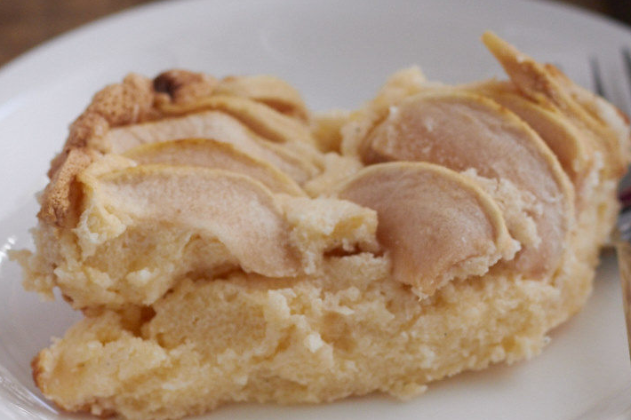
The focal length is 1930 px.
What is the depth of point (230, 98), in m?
0.45
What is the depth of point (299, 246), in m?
0.42
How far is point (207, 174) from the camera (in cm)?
41.9
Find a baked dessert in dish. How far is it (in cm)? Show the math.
Location: (315, 237)
Edges: (27, 285), (613, 184)
Size in the image = √((613 - 27)² + (285 - 184)²) = 595 px
Physical size ≈ 12.9 cm
Depth = focal length × physical size / size in the image = 1930 × 12.9 / 595 = 41.8 cm
